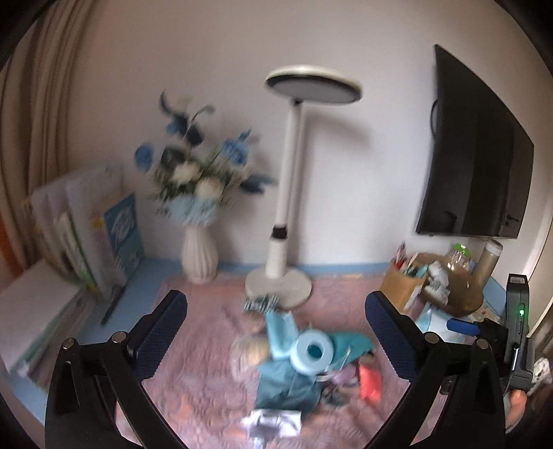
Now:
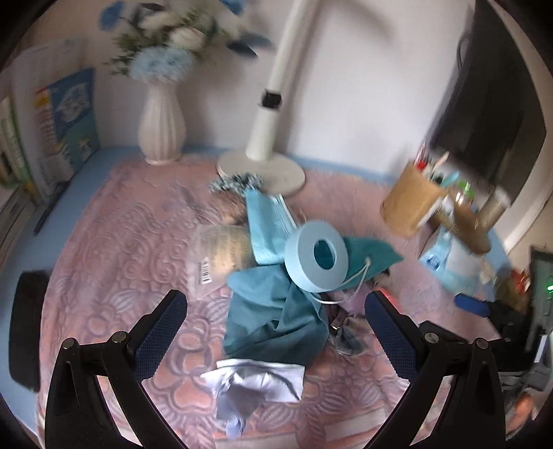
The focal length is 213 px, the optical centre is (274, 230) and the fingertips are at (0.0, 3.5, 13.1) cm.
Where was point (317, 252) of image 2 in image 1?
[309, 351]
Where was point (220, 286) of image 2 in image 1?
[252, 371]
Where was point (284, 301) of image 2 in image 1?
[292, 379]
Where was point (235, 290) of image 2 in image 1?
[262, 373]
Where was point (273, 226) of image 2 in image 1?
[283, 336]
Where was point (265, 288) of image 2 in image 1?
[280, 372]
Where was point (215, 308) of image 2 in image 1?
[249, 384]
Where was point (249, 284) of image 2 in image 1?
[270, 370]
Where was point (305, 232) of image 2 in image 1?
[301, 340]
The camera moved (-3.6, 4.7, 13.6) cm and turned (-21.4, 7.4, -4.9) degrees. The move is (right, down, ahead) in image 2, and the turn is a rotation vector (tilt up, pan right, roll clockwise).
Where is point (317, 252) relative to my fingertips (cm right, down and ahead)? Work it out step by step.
Match in image 1: (309, 351)
Lens distortion: too large to triangulate
Estimated depth ≈ 19.6 cm
Right of the camera = (x − centre x) × depth ÷ focal length = (317 − 274) × 19.6 ÷ 213 = 4.0 cm
Down from the camera = (y − centre y) × depth ÷ focal length = (252 − 230) × 19.6 ÷ 213 = 2.0 cm
Offset = (right, down, depth) − fingertips = (4.0, 2.0, 19.6) − (0.0, 3.5, 13.1) = (4.0, -1.5, 6.5) cm
Is that point where the fingertips would close? no
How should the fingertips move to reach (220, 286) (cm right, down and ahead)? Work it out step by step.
Match in image 1: (252, 371)
Lens distortion: too large to triangulate
Estimated depth ≈ 19.6 cm
Right of the camera ≈ -5.2 cm
Down from the camera ≈ 5.4 cm
Offset = (right, down, depth) − fingertips = (-5.2, 5.4, 19.6) − (0.0, 3.5, 13.1) = (-5.2, 1.9, 6.5) cm
Is that point where the fingertips would close? no
